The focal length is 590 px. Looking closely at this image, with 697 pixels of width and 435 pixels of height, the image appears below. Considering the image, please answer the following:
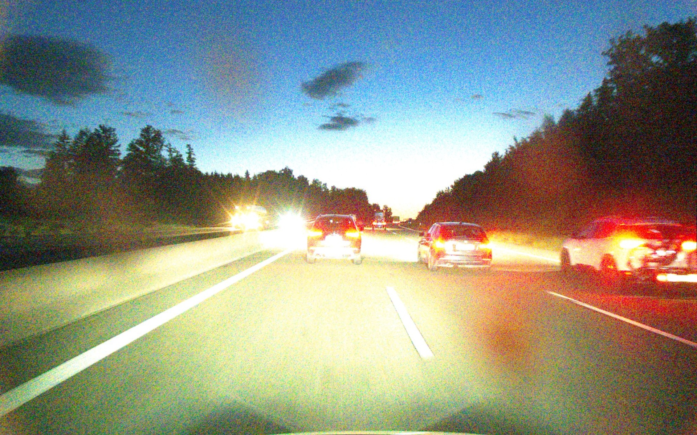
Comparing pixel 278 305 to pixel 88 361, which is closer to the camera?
pixel 88 361

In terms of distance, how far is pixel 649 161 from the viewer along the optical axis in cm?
4347

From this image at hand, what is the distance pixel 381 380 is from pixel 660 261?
8.00m

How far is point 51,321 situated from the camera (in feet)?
25.0

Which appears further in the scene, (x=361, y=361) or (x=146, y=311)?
(x=146, y=311)

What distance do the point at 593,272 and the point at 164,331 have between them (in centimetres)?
1091

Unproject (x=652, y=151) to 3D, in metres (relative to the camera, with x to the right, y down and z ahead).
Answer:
(23.36, -4.68, 45.83)

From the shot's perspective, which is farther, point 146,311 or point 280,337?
point 146,311

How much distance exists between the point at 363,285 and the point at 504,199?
66169mm

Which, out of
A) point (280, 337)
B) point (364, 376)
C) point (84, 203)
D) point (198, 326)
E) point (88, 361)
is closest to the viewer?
point (364, 376)

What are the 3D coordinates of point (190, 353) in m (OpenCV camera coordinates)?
(-1.82, 1.48, 6.53)

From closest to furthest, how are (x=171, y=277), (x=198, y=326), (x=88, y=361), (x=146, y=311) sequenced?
(x=88, y=361), (x=198, y=326), (x=146, y=311), (x=171, y=277)

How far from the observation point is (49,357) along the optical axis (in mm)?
6187

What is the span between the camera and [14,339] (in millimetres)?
6709

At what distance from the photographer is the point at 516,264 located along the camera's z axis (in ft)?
66.0

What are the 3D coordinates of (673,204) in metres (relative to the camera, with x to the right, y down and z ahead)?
(16.80, -0.49, 30.81)

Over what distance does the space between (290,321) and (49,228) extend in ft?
151

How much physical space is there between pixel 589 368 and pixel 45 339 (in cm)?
632

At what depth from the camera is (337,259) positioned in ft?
54.5

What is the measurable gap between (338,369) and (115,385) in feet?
6.83

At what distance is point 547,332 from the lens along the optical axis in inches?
315

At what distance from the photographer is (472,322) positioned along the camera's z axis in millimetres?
8746

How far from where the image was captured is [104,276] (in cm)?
981
